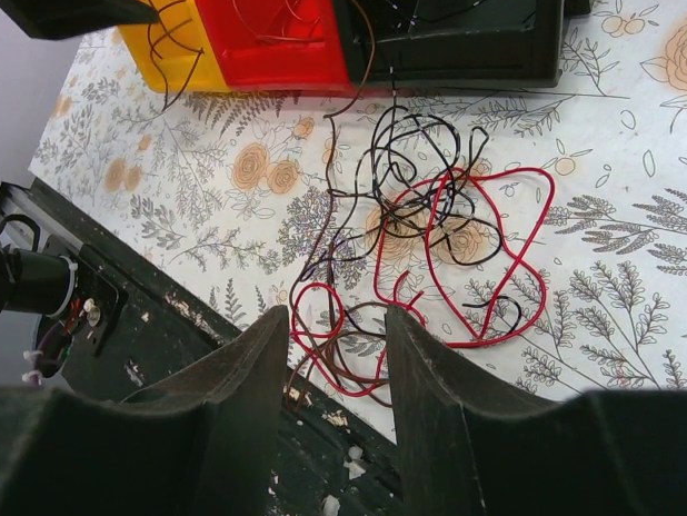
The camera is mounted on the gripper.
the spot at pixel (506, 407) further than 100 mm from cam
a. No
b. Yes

a

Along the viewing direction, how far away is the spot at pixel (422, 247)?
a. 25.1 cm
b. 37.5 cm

a

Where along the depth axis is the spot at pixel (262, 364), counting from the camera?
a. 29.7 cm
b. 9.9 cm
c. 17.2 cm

b

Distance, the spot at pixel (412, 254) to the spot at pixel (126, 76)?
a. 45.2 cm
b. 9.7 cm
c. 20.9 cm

a

